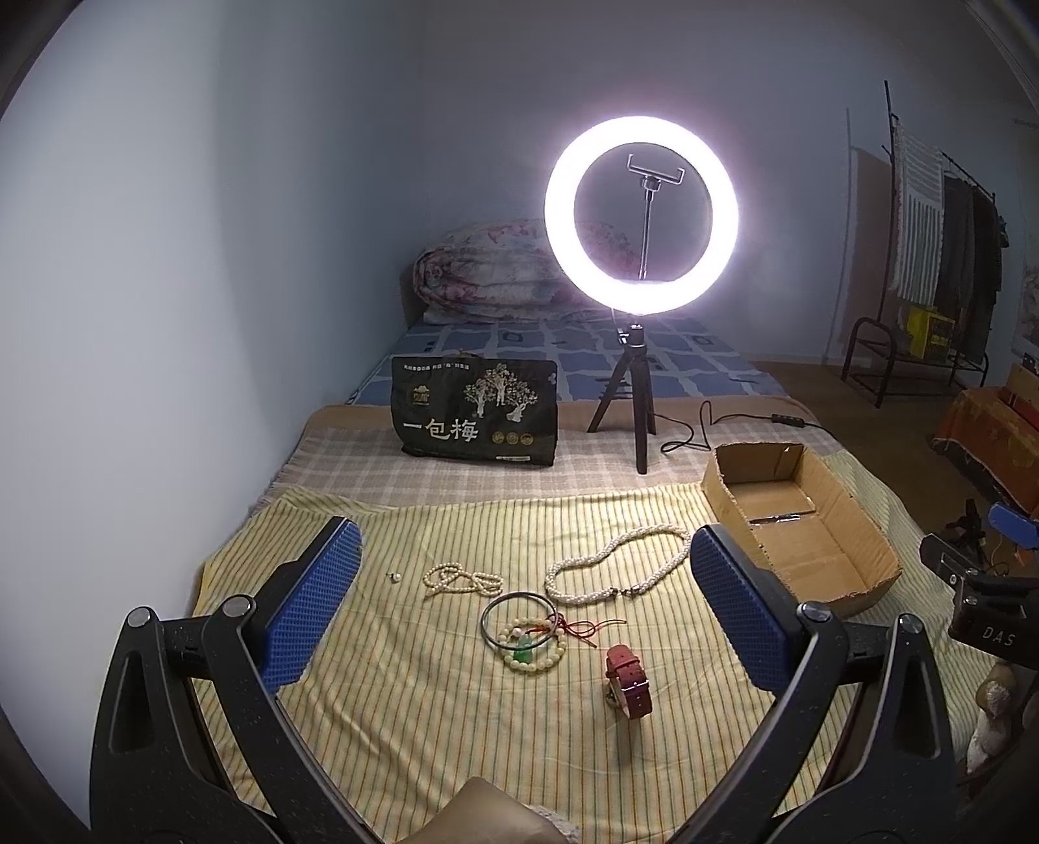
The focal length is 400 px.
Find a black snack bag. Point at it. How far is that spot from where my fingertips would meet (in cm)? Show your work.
Where the fingertips would meet: at (520, 514), depth ≈ 13.1 cm
Black snack bag: at (475, 413), depth ≈ 53.8 cm
Ahead = object depth − fingertip depth = 53.8 − 13.1 = 40.7 cm
Right of the fingertips ≈ -6.2 cm
Down from the fingertips ≈ -3.0 cm
Straight-line distance = √(ahead² + right² + down²) = √(40.7² + (-6.2)² + (-3.0)²) = 41.3 cm
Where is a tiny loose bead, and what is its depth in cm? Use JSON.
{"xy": [391, 576], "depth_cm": 36.6}
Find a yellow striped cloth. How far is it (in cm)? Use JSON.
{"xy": [403, 715], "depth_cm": 23.9}
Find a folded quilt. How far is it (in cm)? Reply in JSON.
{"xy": [488, 273], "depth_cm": 117.8}
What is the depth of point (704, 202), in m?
0.424
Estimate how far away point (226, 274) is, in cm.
38.8
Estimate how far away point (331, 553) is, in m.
0.090
